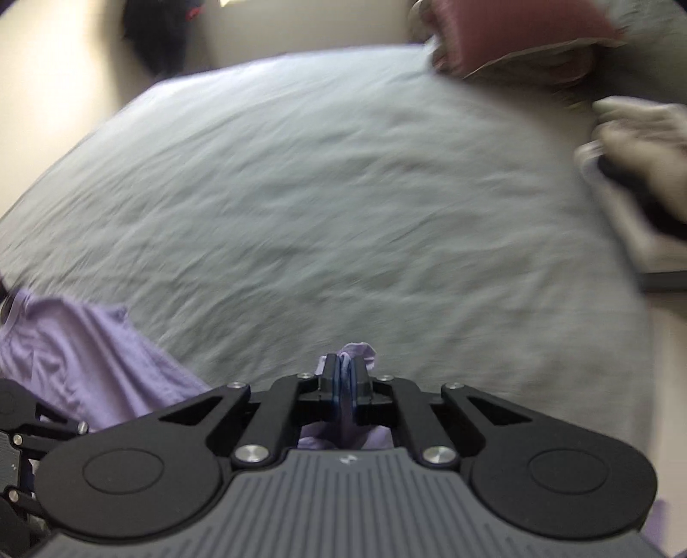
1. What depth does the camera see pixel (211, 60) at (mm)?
2024 millimeters
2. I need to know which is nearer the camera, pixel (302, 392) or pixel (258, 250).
pixel (302, 392)
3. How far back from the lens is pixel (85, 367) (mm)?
226 millimeters
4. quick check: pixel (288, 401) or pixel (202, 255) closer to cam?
pixel (288, 401)
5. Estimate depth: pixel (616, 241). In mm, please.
264 millimeters
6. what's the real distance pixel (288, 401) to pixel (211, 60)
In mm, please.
2955 millimeters
